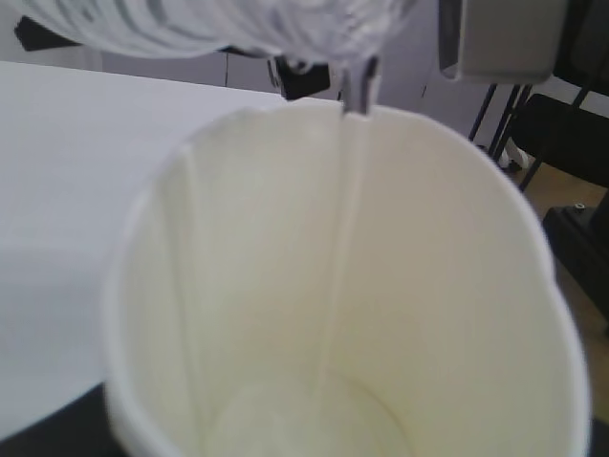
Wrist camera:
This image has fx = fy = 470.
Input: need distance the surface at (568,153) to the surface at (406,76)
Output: It's about 689 millimeters.
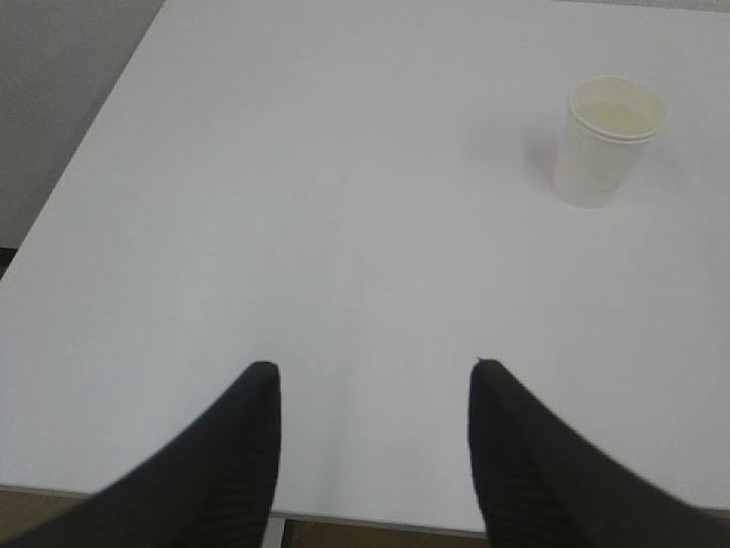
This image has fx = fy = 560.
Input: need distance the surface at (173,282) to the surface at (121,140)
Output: It's about 173 millimeters.
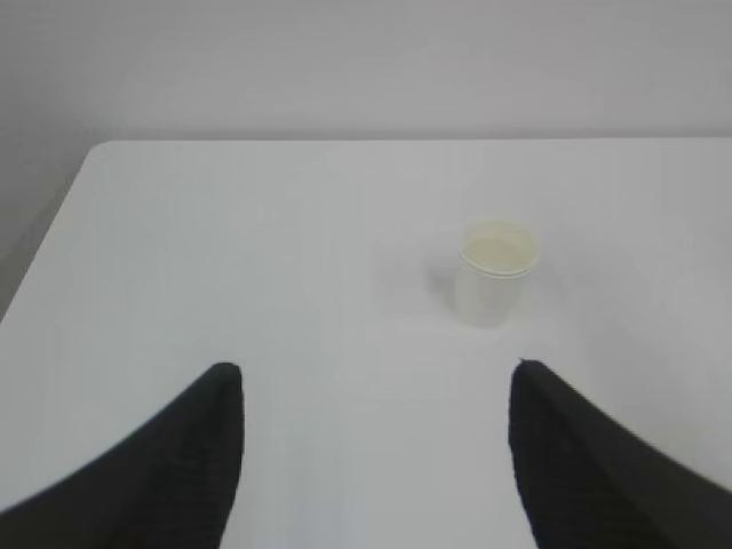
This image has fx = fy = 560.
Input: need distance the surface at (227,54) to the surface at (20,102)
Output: It's about 273 millimeters.
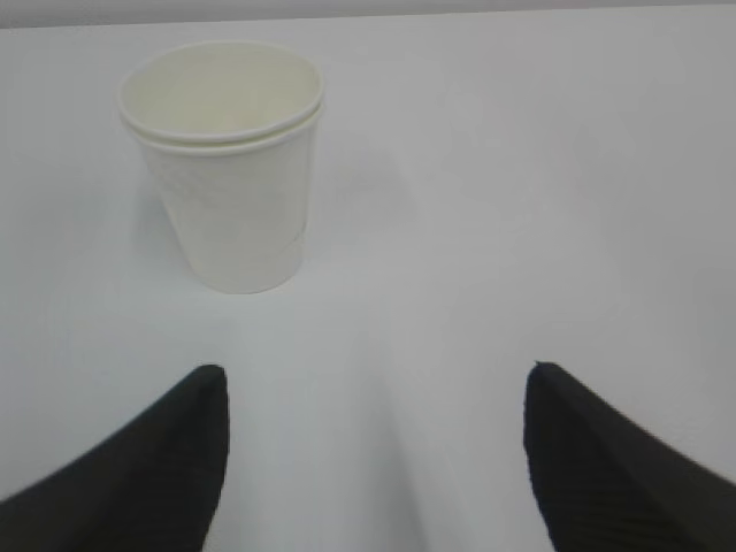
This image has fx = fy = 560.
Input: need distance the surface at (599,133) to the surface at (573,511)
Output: It's about 304 millimeters.
